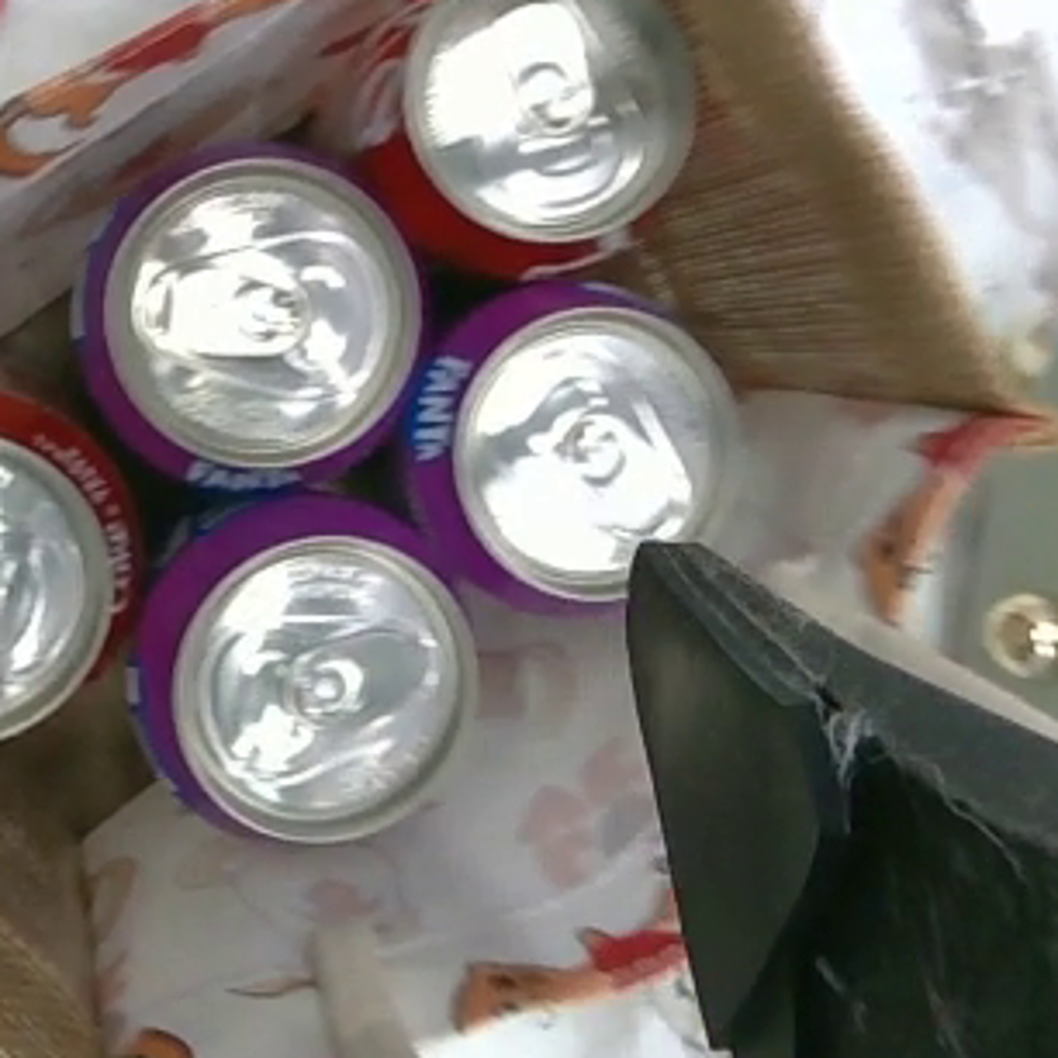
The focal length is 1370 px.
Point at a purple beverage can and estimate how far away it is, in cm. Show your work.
Pixel: (575, 423)
Edge pixels: (429, 543), (698, 342)
Size in pixels = √((698 − 429)² + (543 − 342)²) = 336 px
Physical size ≈ 6.2 cm
Depth = focal length × physical size ÷ size in pixels = 1370 × 6.2 ÷ 336 = 25.3 cm
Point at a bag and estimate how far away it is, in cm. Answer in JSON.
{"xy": [790, 250], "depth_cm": 26.8}
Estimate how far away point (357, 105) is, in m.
0.258
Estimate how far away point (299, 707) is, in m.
0.239
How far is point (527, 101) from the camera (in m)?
0.247
